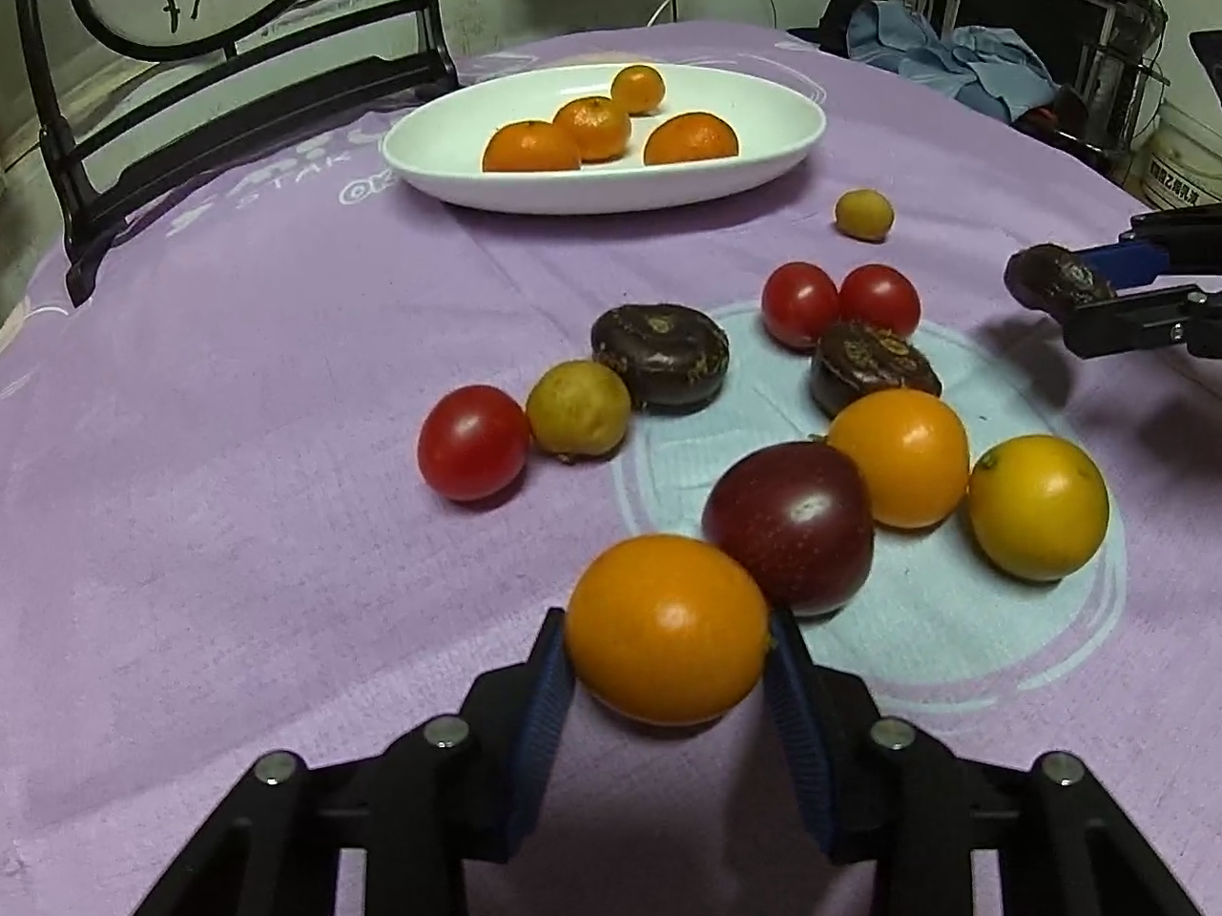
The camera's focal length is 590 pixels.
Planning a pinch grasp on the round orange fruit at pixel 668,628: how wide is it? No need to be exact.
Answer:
The span of the round orange fruit at pixel 668,628 from edge to edge is 4 cm.
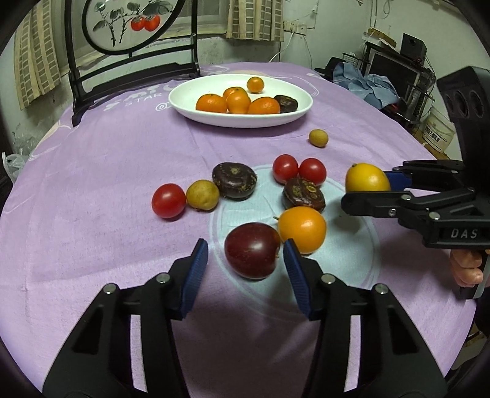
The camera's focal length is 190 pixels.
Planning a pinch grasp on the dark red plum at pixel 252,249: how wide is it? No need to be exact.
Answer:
The span of the dark red plum at pixel 252,249 from edge to edge is 3 cm.
